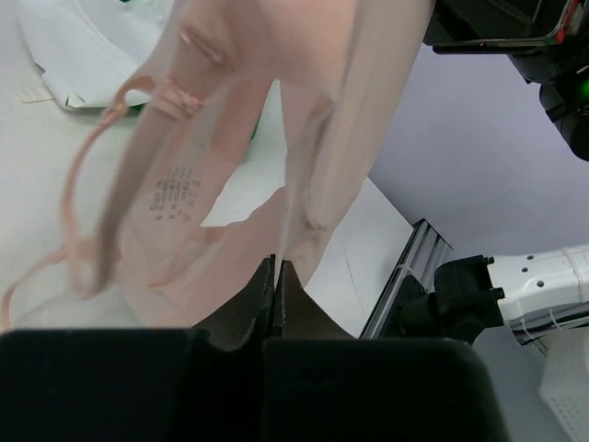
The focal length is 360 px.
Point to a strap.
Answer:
(230, 157)

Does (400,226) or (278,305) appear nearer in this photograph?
(278,305)

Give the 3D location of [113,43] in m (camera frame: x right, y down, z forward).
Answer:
(-0.196, -0.196, 0.389)

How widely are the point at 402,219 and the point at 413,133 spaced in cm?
16.4

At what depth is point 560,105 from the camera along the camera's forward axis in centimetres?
24.2

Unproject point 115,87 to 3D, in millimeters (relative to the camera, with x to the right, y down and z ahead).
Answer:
(-188, -145, 379)

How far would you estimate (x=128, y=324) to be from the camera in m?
0.315

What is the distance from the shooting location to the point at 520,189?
634 mm

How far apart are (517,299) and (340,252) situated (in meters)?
0.232

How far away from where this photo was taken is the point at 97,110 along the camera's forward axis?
414mm

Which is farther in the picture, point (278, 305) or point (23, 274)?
point (23, 274)

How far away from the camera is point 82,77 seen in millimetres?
371

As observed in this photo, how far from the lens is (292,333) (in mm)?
76

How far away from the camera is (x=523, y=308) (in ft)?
1.322

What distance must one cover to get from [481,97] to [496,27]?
0.523m

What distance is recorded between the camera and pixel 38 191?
0.328 metres

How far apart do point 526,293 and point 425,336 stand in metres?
0.137

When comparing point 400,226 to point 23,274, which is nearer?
point 23,274
